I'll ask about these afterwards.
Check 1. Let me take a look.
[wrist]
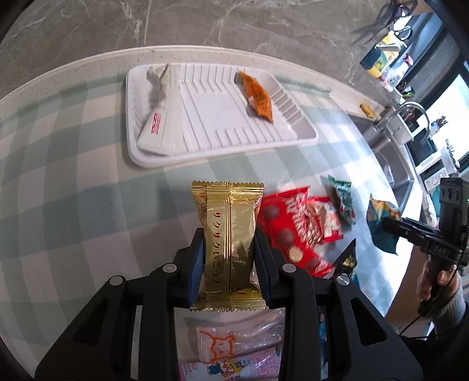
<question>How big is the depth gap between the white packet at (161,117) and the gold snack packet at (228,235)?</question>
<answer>9.7 centimetres</answer>
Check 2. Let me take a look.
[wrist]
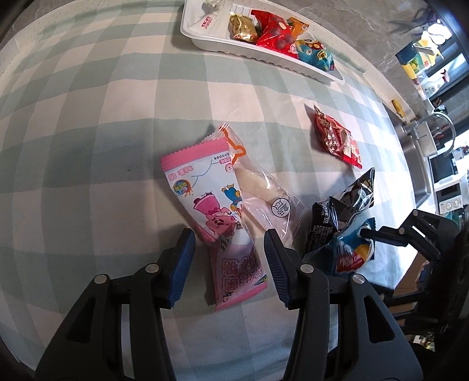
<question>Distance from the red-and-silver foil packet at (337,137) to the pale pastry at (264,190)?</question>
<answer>15.1 centimetres</answer>
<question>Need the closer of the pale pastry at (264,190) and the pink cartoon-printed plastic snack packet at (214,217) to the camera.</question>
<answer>the pink cartoon-printed plastic snack packet</answer>
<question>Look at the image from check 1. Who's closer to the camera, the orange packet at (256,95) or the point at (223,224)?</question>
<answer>the point at (223,224)</answer>
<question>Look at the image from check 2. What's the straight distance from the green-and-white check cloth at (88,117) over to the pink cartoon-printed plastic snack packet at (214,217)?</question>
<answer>16.7 centimetres</answer>
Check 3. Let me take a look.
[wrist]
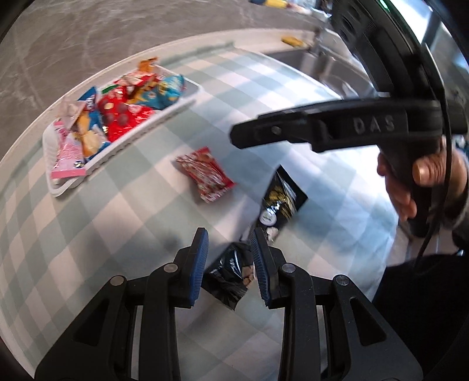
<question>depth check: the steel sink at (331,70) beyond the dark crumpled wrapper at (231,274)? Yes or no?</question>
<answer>yes</answer>
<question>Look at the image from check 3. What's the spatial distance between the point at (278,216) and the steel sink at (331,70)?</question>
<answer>128.1 centimetres</answer>
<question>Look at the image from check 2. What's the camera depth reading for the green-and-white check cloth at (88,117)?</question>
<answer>13.4 centimetres</answer>
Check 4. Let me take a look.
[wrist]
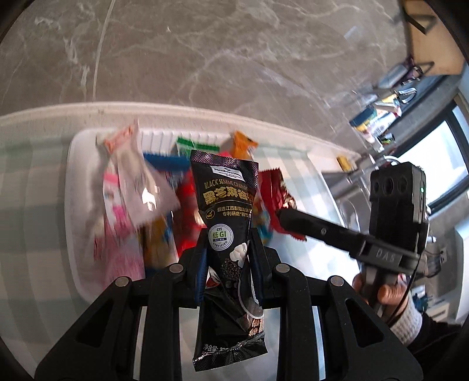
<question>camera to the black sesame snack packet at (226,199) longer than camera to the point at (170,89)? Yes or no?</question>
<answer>no</answer>
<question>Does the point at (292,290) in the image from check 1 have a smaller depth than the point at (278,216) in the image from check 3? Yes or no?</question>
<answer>yes</answer>
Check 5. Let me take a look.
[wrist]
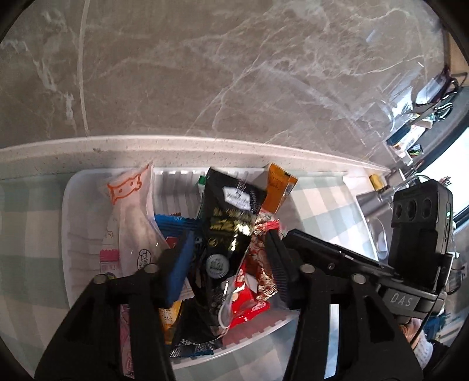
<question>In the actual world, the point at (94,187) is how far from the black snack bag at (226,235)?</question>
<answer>16.7 centimetres</answer>
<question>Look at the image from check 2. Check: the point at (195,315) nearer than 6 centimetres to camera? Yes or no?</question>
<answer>no</answer>
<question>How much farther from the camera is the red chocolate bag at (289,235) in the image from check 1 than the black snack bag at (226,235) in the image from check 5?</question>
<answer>6.9 centimetres</answer>
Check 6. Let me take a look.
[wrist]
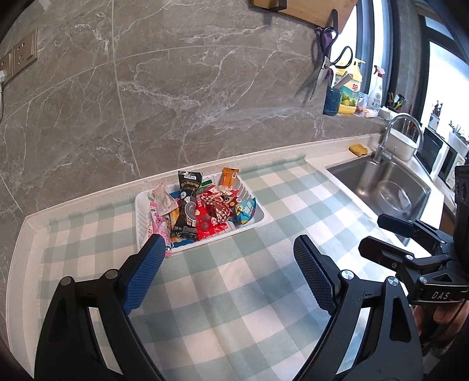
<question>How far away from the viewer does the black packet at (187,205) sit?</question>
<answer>37.8 centimetres</answer>
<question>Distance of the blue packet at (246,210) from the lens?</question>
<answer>39.8 centimetres</answer>
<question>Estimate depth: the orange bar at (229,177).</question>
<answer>51.9 centimetres</answer>
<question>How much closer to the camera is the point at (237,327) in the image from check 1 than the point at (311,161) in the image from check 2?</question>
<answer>4.8 centimetres</answer>
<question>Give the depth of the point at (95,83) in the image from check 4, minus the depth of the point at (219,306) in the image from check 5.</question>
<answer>5.6 centimetres</answer>
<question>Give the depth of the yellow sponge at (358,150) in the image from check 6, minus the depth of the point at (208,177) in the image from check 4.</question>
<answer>72.2 centimetres</answer>
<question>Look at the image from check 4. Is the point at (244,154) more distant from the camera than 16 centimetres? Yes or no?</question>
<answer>yes</answer>
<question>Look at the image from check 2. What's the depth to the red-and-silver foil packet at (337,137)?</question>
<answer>21.5 centimetres</answer>
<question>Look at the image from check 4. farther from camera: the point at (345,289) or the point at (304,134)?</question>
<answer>the point at (304,134)</answer>
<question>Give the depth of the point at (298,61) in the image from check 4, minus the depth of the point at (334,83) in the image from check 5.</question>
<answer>6.0 centimetres</answer>
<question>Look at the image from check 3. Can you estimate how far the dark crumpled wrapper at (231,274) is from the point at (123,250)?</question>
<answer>13.3 centimetres</answer>
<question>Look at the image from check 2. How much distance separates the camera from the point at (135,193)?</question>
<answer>13.6 centimetres</answer>
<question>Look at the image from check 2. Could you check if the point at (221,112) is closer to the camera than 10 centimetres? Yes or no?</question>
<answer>no</answer>
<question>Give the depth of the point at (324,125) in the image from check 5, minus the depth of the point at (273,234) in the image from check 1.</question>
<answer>7.3 centimetres</answer>
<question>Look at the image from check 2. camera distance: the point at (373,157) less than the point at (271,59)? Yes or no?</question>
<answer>no</answer>
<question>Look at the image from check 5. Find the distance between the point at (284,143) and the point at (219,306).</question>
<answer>24.7 centimetres</answer>
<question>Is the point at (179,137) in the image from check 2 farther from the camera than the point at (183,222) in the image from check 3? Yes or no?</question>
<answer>no</answer>
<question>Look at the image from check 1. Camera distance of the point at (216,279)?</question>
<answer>9.8 centimetres</answer>
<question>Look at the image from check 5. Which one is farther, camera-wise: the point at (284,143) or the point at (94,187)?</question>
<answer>the point at (284,143)</answer>
